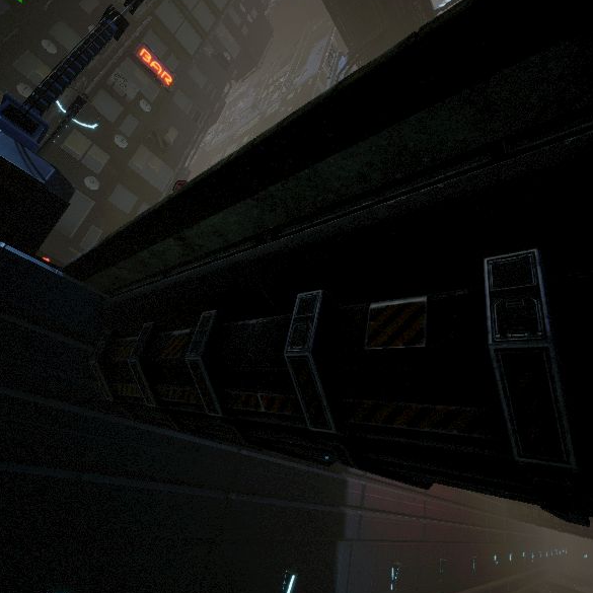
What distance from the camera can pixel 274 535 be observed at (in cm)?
794

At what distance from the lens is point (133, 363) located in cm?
400

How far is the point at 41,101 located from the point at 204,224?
20.4 ft

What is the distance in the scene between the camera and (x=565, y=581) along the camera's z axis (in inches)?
1893

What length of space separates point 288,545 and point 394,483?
248 inches

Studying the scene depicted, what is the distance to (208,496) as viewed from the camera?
6738 millimetres

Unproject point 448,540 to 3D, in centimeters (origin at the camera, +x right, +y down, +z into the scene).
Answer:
(778, 1253, 1671)

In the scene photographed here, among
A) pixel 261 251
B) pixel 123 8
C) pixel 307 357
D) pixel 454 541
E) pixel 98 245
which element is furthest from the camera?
pixel 123 8

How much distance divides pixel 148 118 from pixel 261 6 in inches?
854

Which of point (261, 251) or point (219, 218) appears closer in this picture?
point (261, 251)

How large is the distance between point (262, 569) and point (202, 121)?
80.3ft

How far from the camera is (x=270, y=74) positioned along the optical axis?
138 ft

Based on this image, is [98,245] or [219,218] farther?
[98,245]

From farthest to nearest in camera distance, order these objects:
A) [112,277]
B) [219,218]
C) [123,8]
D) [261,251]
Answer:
[123,8]
[112,277]
[219,218]
[261,251]

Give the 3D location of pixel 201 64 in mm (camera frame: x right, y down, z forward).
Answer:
(-6949, -16871, 23570)

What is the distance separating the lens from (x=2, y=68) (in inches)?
565

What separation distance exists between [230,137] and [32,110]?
3889cm

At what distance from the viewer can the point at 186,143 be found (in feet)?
70.6

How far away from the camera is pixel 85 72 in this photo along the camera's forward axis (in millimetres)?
17125

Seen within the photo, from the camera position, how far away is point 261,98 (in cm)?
4117

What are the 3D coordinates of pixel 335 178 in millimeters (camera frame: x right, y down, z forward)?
(318, -980, 2718)

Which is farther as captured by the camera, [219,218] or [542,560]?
[542,560]

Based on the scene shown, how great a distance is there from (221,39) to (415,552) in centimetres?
3538
